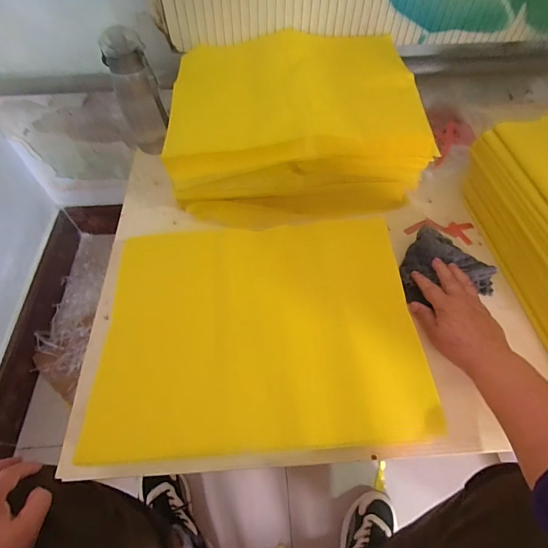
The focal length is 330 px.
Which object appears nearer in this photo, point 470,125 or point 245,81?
point 245,81

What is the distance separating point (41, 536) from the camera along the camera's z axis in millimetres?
325

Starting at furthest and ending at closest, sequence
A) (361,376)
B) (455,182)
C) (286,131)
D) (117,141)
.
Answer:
(117,141) → (455,182) → (286,131) → (361,376)

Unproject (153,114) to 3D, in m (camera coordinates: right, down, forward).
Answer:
(-0.213, -0.281, 0.589)

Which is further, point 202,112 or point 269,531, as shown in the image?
point 269,531

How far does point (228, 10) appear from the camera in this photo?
54.5cm

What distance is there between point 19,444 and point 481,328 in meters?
0.965

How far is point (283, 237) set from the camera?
17.89 inches

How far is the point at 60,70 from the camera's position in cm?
67.9

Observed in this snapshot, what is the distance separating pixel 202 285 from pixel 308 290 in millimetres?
134

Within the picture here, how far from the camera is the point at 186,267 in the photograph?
0.428m

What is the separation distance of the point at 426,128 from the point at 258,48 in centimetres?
30.9

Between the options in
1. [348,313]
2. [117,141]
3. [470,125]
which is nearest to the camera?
[348,313]

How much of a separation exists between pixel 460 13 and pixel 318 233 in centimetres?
48.4

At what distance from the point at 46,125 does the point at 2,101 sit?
0.280 ft

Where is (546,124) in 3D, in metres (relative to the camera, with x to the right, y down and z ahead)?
(0.347, -0.190, 0.425)

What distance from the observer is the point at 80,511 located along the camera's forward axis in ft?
1.248

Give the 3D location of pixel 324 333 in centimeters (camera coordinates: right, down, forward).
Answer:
(5.9, 6.9, 39.0)

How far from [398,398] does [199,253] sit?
0.289m

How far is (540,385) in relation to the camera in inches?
12.53

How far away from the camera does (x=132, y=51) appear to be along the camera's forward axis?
0.520 metres

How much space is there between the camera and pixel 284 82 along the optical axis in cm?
49.9

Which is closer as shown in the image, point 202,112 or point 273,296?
point 273,296
